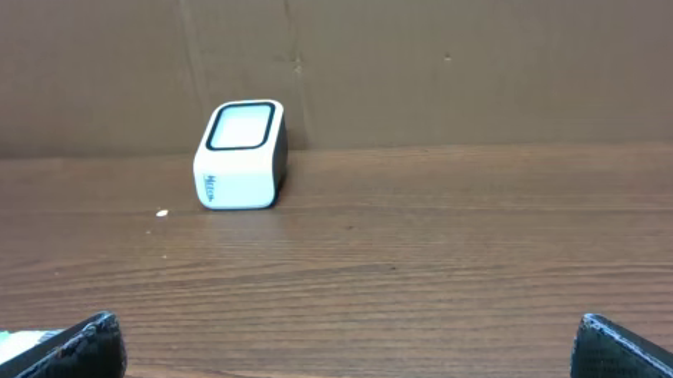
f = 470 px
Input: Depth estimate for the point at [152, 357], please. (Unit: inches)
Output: About 13.6 in.
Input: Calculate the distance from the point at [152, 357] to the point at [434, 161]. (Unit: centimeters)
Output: Straight line: 38.6 cm.
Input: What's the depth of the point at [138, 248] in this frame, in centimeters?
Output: Maybe 47.7 cm.
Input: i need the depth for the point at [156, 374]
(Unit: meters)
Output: That's 0.332 m.
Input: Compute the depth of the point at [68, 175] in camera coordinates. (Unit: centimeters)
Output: Estimated at 66.4 cm.
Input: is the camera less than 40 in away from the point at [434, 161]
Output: yes
